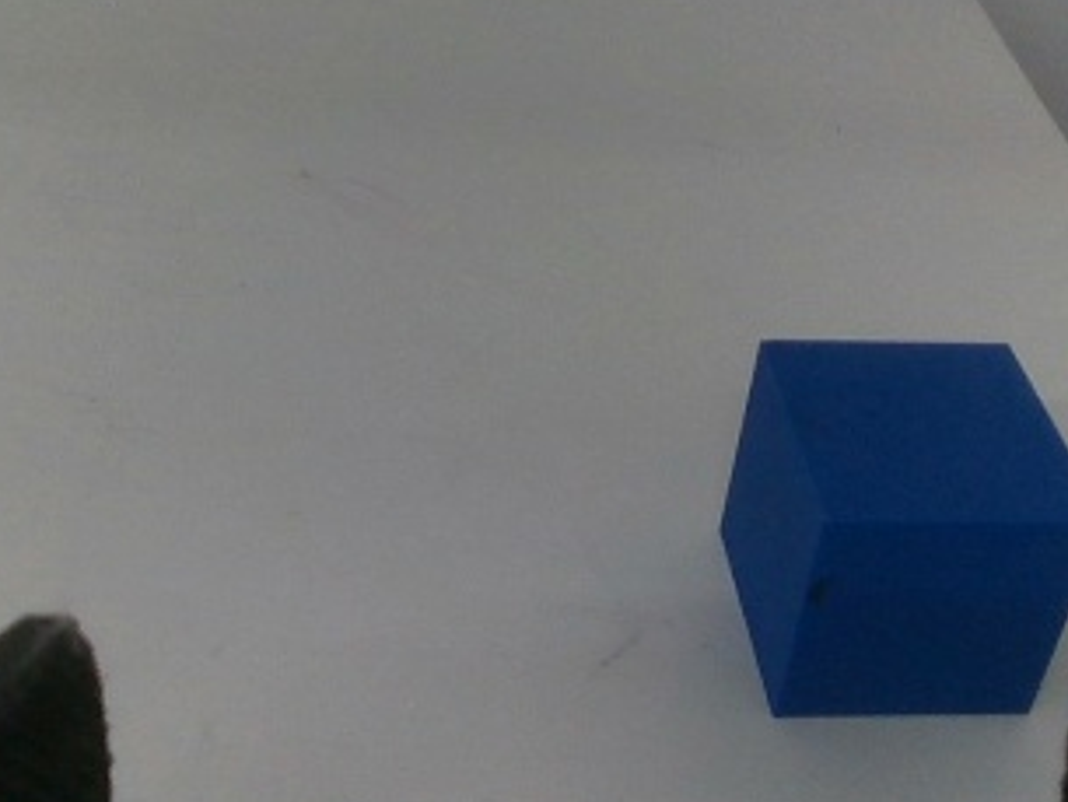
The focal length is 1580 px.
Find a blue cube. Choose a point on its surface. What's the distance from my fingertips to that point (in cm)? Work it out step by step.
Where the fingertips would meet: pixel (600, 719), depth: about 11.9 cm
Blue cube: pixel (912, 516), depth: about 27.1 cm
Forward = object depth - fingertip depth = 27.1 - 11.9 = 15.2 cm
Right of the fingertips: about 6.2 cm
Down from the fingertips: about 0.6 cm
Distance = sqrt(forward^2 + right^2 + down^2) = sqrt(15.2^2 + 6.2^2 + 0.6^2) = 16.4 cm
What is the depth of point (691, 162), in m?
0.468
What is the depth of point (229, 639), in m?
0.305
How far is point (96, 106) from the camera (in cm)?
45.9
